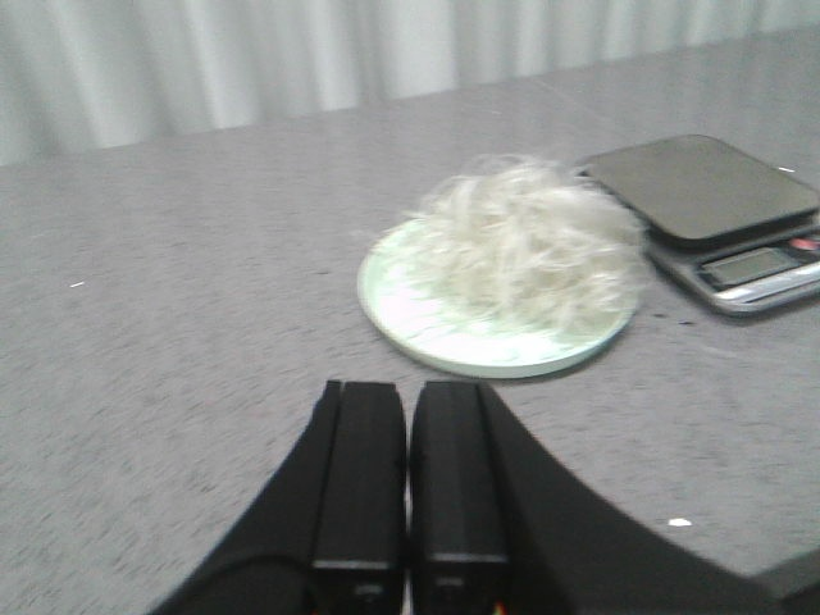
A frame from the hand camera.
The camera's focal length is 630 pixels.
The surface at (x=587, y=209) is 7.7 centimeters above the table.
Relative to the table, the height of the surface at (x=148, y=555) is 0.0 centimeters.
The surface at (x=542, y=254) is 5.9 centimeters above the table.
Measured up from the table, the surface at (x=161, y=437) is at 0.0 centimeters.
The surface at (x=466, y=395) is 19.1 centimeters above the table.
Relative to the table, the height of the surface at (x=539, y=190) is 8.6 centimeters.
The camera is 27.2 centimeters above the table.
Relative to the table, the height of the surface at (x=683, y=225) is 3.6 centimeters.
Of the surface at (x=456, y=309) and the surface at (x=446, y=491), the surface at (x=456, y=309) is lower.
